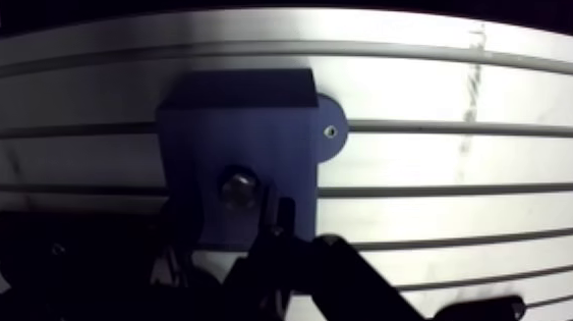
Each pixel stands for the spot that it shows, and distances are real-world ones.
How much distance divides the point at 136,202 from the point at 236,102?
0.477 feet

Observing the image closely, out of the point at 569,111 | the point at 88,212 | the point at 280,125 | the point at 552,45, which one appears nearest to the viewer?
the point at 280,125

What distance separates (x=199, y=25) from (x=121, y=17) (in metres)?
0.05

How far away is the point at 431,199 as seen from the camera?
271mm

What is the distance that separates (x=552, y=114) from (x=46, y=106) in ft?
1.21

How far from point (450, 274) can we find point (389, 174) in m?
0.12

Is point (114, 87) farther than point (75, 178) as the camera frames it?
No

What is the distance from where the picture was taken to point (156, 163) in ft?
0.86

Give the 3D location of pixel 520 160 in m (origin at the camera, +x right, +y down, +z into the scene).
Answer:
(0.175, 0.000, 0.255)

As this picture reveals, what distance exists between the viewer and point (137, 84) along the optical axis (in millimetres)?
235

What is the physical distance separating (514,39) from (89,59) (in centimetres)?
28.1

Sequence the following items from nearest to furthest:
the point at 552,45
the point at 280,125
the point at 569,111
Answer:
1. the point at 280,125
2. the point at 552,45
3. the point at 569,111

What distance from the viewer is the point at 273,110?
0.17 meters

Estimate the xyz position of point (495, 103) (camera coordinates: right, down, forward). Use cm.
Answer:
(14.1, -3.9, 23.5)

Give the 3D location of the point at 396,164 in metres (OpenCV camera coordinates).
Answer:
(0.074, 0.003, 0.258)

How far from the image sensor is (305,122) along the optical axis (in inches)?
6.76

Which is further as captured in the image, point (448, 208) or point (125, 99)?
point (448, 208)

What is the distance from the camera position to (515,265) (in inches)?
12.00

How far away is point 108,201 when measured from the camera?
27.7 centimetres

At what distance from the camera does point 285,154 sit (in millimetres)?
179

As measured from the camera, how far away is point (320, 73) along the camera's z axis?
0.23 metres

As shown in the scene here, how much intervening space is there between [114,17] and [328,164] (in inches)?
6.70

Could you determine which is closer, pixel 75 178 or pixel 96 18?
pixel 96 18
